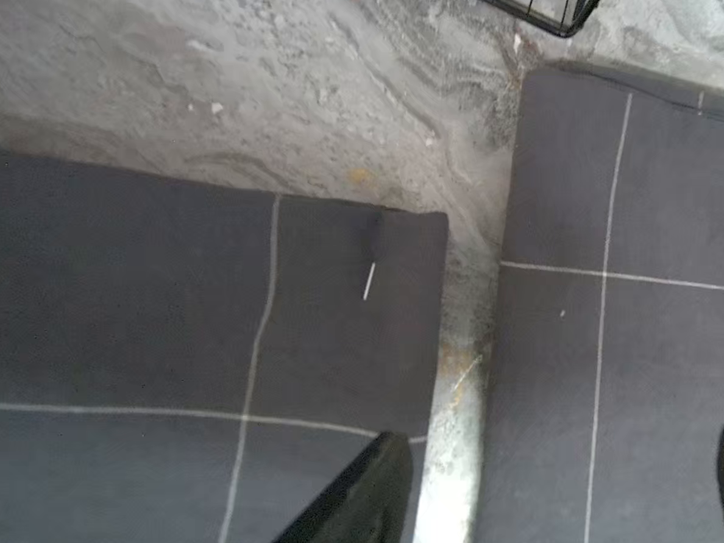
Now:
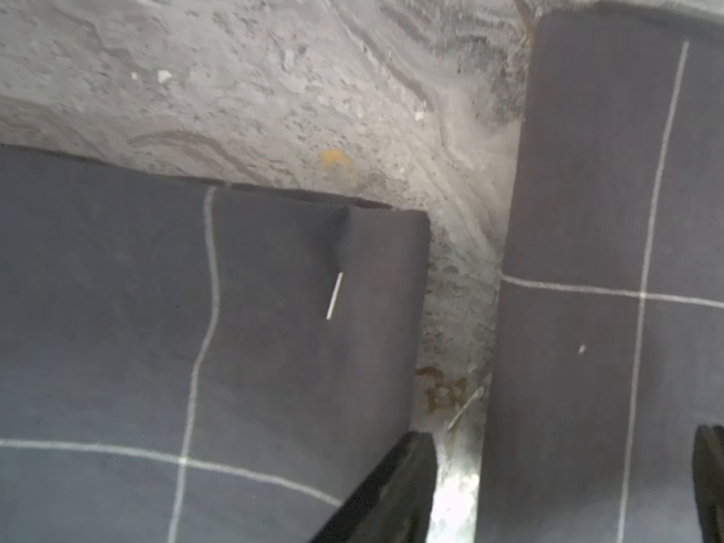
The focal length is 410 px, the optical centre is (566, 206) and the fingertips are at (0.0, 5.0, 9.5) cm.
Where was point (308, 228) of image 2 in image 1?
[352, 227]
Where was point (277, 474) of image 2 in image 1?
[328, 421]
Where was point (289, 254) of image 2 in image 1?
[336, 248]
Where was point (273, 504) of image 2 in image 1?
[324, 446]
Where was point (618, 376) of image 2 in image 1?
[589, 335]
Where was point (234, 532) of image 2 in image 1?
[289, 472]
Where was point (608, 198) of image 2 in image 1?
[575, 205]
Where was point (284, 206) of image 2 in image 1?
[334, 211]
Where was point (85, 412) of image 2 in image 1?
[158, 381]
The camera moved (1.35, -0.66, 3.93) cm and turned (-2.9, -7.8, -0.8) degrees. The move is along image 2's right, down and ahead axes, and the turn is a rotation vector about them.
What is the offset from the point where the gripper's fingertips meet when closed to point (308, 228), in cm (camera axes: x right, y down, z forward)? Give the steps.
Same point in image 1: (352, 227)
Lens distortion: small
Without the rotation = (352, 227) rotated by (2.9, 7.8, 0.8) degrees = (419, 203)
Parallax in x = 419 − 308 = 111 px
Pixels from centre = 419 − 566 = -147 px
Depth = (focal length × move right − pixels from centre × move ahead) ÷ parallax = (410 × 1.35 − (-147) × 3.93) ÷ 111 = (553.5 − (-577.71)) ÷ 111 = 1131.21 ÷ 111 = 10.2 cm
Right of the camera = (x − centre x) × depth ÷ focal length = (308 − 566) × 10.2 ÷ 410 = -6.4 cm
Down from the camera = (y − centre y) × depth ÷ focal length = (228 − 206) × 10.2 ÷ 410 = 0.5 cm
From the fingertips = (right, down, depth) − fingertips = (-6.4, 0.5, 10.2) − (0.0, 5.0, 9.5) = (-6.4, -4.5, 0.7) cm
Between the fingers? no
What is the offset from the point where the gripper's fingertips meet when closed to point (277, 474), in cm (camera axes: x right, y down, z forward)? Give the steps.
Same point in image 1: (328, 421)
Lens distortion: small
Without the rotation = (328, 421) rotated by (2.9, 7.8, 0.8) degrees = (400, 380)
Parallax in x = 400 − 277 = 123 px
Pixels from centre = 400 − 566 = -166 px
Depth = (focal length × move right − pixels from centre × move ahead) ÷ parallax = (410 × 1.35 − (-166) × 3.93) ÷ 123 = (553.5 − (-652.38)) ÷ 123 = 1205.88 ÷ 123 = 9.8 cm
Right of the camera ≈ -7.0 cm
Down from the camera ≈ 6.0 cm
From the fingertips = (right, down, depth) − fingertips = (-7.0, 6.0, 9.8) − (0.0, 5.0, 9.5) = (-7.0, 1.0, 0.3) cm
Between the fingers? no
